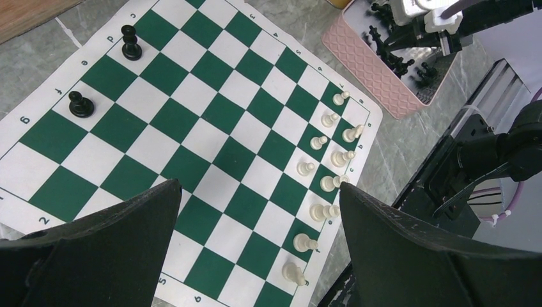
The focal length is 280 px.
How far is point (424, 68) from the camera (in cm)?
45.3
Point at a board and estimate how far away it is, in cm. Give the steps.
Location: (211, 108)
Edges: (49, 77), (314, 203)
Apparent size = sqrt((314 - 49)^2 + (203 - 77)^2) = 293 px
Real size ≈ 29.5 cm
Distance from the camera = focal length * real size / apparent size = 280 * 29.5 / 293 = 28.2 cm
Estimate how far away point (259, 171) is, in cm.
30.8
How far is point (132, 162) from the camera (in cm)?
26.3
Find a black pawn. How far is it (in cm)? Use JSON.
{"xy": [132, 52], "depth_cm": 27.8}
